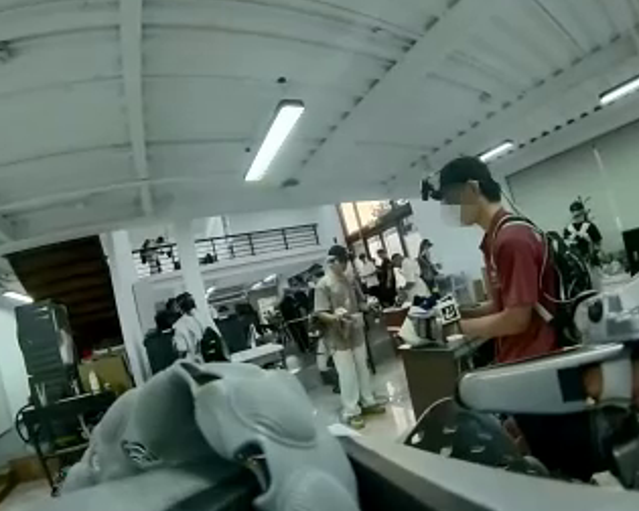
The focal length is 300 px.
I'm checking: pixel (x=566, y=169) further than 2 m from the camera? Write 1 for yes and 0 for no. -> 1
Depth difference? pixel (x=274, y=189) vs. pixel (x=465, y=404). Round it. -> About 3.3 m.
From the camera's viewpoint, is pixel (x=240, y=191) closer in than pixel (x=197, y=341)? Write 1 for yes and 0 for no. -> 0
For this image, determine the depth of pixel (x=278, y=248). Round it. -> About 4.0 m.
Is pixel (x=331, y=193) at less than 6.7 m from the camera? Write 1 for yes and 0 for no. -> 1
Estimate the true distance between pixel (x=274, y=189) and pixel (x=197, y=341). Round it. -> About 1.9 m.
